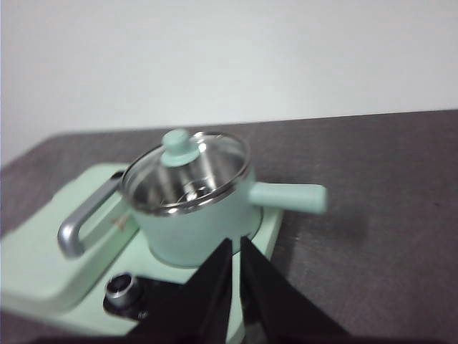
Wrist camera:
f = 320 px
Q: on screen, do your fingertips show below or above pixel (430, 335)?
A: above
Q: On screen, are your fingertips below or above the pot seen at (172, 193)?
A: below
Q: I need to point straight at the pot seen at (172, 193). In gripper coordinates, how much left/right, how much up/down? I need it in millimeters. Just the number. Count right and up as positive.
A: (-80, -105)
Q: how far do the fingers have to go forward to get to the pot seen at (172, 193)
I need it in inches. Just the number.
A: 10.6
